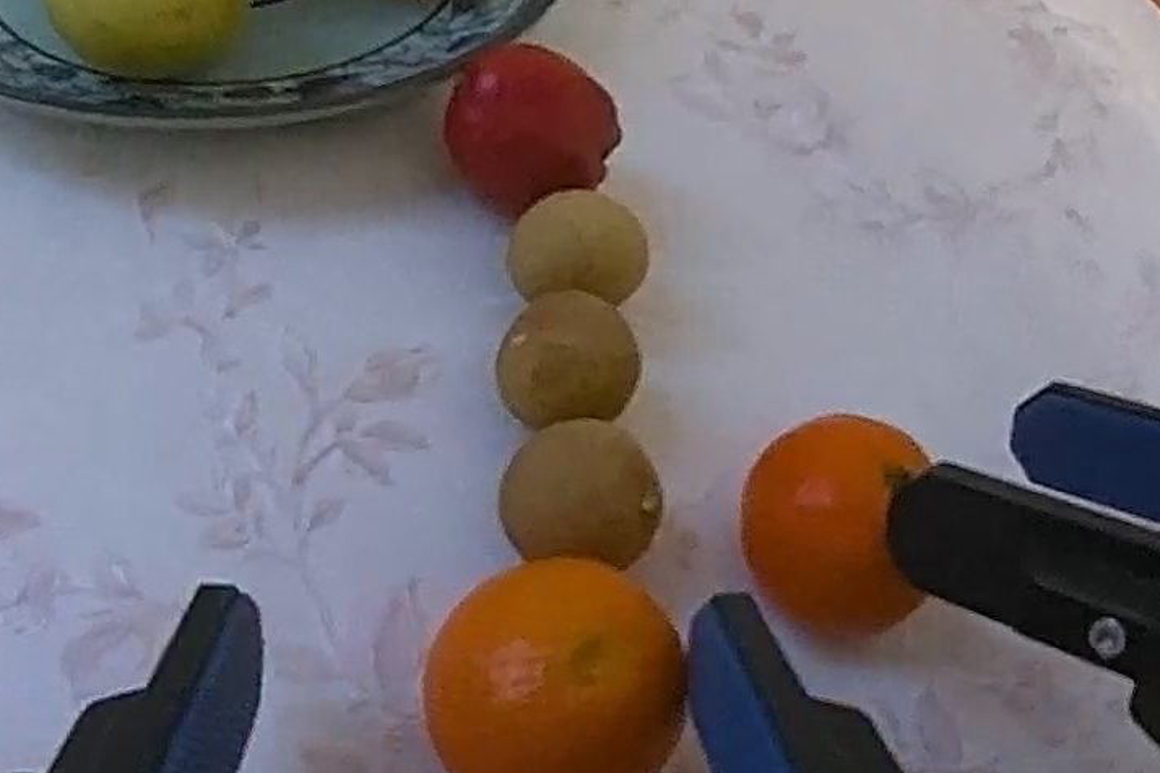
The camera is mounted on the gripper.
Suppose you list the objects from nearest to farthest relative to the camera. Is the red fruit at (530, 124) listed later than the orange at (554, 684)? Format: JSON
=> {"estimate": "yes"}
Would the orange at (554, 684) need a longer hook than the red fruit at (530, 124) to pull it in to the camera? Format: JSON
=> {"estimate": "no"}
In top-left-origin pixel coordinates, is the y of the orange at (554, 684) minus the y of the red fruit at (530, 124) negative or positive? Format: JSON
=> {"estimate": "positive"}
